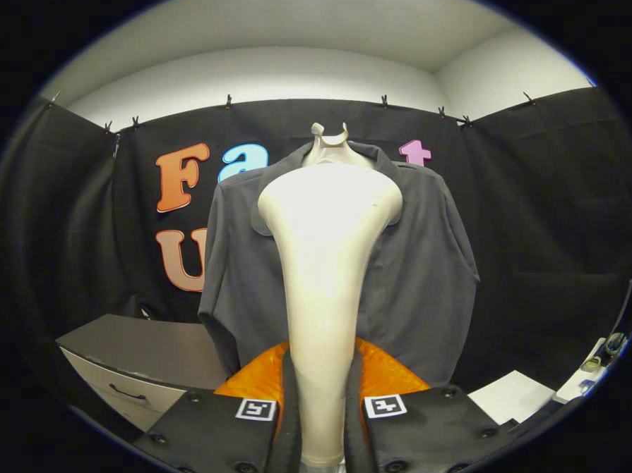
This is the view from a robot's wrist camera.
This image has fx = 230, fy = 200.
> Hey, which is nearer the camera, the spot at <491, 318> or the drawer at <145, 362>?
The drawer at <145, 362>
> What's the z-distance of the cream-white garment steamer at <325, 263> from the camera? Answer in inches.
4.6 inches
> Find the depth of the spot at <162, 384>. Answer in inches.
10.3 inches
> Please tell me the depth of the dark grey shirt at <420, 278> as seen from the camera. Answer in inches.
13.3 inches
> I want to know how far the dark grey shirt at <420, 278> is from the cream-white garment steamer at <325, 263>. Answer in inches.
11.0 inches
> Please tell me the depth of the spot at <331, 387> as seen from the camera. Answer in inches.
3.6 inches
